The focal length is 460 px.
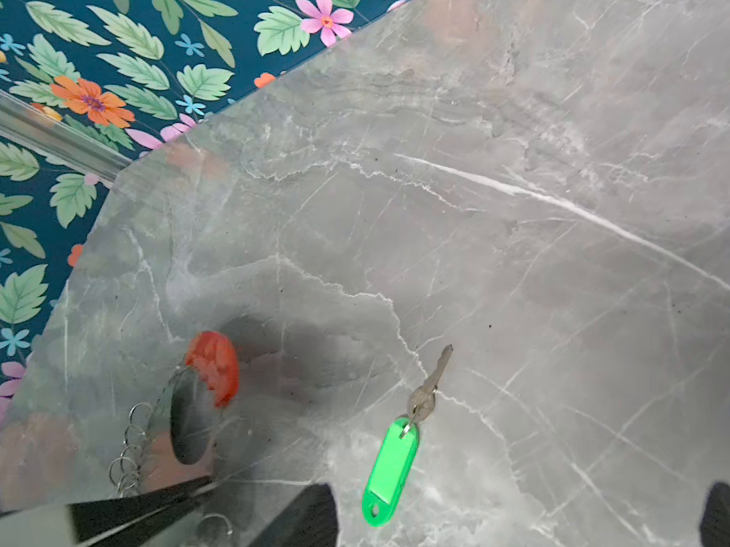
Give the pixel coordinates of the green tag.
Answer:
(391, 471)

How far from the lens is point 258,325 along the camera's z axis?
0.392 meters

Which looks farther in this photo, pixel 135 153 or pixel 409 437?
pixel 135 153

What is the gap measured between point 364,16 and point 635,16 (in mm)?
329

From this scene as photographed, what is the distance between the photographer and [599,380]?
18.4 cm

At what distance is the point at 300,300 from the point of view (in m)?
0.366

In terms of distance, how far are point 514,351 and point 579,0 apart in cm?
22.4

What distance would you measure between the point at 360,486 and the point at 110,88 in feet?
2.085

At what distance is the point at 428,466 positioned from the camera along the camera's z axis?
0.236 meters

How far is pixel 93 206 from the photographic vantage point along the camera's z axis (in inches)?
33.72

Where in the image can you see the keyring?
[190,415]

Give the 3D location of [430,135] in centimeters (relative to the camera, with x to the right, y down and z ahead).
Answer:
(4.8, -9.4, 33.2)

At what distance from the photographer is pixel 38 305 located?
796mm

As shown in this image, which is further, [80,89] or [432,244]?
[80,89]

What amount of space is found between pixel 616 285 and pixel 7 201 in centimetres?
83.1

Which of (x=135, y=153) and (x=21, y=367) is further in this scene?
(x=135, y=153)

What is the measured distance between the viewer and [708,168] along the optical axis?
175mm

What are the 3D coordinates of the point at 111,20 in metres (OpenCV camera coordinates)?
(-0.264, -0.264, 0.606)

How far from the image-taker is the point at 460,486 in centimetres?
21.8
